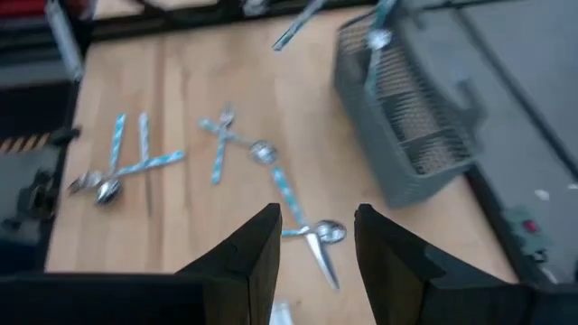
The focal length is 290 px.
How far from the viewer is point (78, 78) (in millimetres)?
658

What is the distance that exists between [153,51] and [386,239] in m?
0.770

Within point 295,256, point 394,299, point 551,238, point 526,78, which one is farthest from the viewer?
point 526,78

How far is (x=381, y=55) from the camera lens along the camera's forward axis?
526mm

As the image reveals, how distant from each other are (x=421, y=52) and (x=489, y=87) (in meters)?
1.589

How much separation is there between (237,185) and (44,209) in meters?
0.319

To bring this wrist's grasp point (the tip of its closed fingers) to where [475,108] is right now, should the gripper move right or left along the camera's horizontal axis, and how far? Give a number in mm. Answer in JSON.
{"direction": "right", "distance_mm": 226}

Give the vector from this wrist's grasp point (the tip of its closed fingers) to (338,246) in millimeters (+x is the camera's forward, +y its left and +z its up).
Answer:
(364, -66, -115)

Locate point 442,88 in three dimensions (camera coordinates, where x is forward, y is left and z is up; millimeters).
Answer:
(428, -222, 111)

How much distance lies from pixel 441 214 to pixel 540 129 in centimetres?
154.8

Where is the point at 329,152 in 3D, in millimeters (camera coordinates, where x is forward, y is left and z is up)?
(557, -73, 23)

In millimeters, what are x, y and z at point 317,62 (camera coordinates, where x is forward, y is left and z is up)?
(671, -61, 233)

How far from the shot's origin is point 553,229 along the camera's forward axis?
129.0 cm

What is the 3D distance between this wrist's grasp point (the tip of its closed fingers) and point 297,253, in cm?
38.0

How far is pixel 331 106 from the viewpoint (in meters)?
0.610

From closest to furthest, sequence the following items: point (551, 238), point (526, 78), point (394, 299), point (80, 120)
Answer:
point (394, 299), point (80, 120), point (551, 238), point (526, 78)

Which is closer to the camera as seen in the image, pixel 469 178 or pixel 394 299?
pixel 394 299

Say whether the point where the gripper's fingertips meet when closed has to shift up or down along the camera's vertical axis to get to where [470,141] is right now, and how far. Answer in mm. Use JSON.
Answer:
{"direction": "up", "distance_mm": 49}

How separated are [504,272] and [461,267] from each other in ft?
1.663

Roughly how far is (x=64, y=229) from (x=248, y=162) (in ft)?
1.080

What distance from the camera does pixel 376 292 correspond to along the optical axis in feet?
0.279

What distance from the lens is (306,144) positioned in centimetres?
56.6

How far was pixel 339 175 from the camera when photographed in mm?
534

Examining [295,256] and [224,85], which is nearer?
[295,256]

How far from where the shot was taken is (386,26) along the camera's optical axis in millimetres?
529

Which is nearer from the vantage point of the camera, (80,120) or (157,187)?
(157,187)

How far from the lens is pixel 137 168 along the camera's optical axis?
1.770ft
